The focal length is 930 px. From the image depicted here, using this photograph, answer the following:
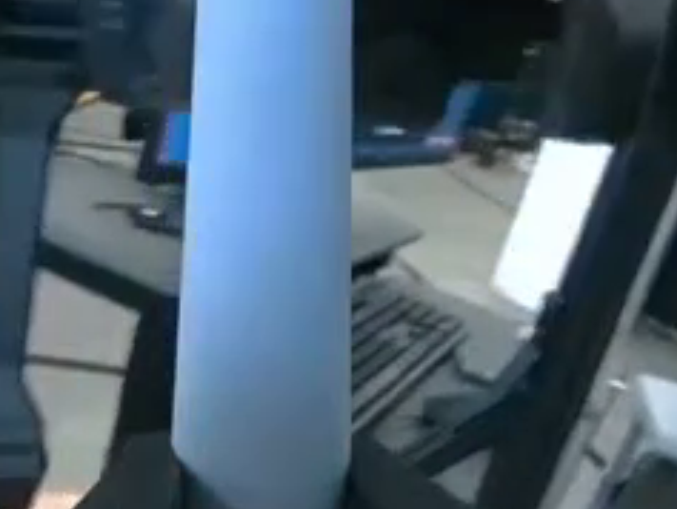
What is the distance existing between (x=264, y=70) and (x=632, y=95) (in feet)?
0.245

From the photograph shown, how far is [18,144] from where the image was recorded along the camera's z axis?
49.5cm

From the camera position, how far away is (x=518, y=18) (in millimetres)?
176

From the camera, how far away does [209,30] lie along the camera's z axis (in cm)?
10.4

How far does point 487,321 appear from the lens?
1.223 m

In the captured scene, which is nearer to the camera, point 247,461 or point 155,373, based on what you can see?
point 247,461

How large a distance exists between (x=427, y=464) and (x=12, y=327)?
0.276 metres

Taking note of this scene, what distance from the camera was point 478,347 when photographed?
3.683ft

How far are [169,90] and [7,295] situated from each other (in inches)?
15.22

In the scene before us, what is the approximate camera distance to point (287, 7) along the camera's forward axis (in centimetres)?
10.4

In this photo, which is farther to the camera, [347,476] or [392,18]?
[392,18]

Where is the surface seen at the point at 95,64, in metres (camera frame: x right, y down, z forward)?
(-0.043, -0.034, 0.161)

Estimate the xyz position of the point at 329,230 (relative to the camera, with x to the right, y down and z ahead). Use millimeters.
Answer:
(-1, -3, 101)

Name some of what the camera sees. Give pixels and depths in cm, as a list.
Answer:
- grey spatula (272,135): 10.1 cm

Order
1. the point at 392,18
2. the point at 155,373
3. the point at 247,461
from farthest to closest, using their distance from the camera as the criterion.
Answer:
the point at 155,373 → the point at 392,18 → the point at 247,461

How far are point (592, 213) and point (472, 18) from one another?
41.7cm

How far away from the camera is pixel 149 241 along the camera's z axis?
0.971 metres

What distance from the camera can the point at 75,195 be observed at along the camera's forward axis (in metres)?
1.030
